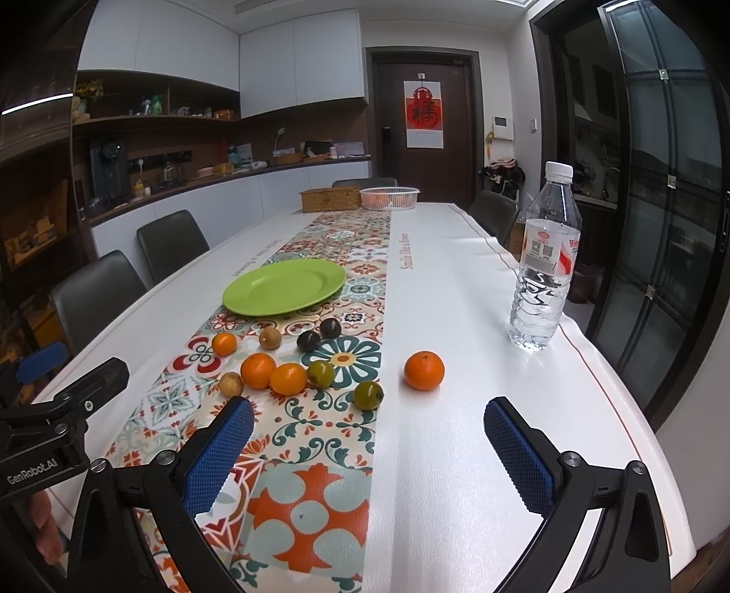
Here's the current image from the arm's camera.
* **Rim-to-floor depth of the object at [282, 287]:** 1.5cm
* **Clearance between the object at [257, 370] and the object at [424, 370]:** 13.3cm
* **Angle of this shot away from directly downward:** 63 deg
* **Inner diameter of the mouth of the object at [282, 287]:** 19.1cm
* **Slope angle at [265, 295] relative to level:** 2 deg
